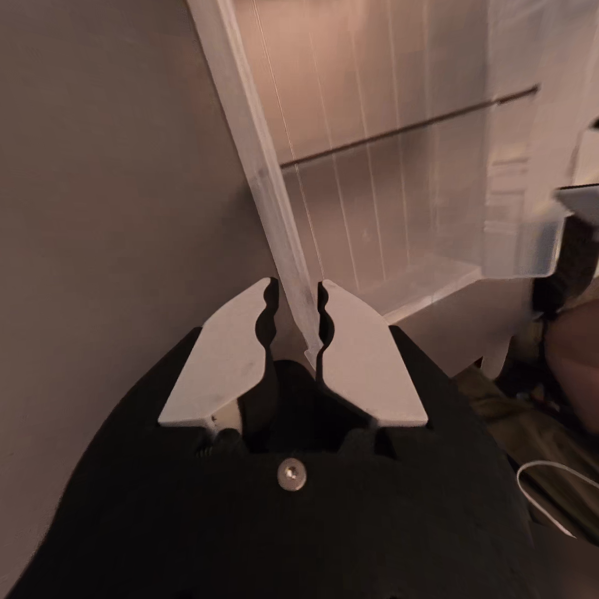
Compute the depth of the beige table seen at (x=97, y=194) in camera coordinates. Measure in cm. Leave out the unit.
16.1
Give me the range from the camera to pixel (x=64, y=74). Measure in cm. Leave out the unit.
13.9
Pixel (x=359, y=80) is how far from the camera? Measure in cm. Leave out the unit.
19.9
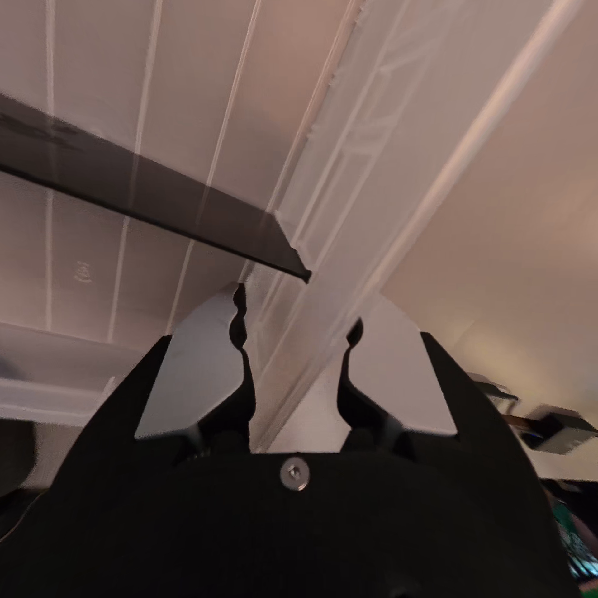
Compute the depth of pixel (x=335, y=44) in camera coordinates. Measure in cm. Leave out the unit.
11.4
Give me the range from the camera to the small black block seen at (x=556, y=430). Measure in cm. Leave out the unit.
39.8
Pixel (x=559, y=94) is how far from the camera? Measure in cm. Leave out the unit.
13.9
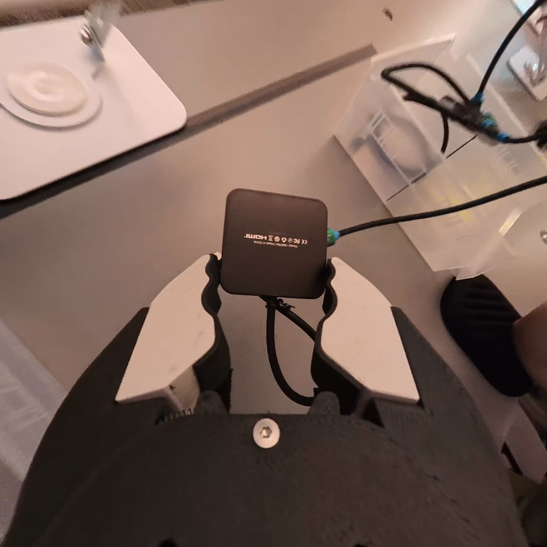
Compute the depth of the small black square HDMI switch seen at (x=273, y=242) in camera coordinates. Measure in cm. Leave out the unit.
13.0
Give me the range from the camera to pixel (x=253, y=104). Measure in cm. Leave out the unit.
32.4
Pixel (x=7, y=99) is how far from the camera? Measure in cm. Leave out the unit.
21.7
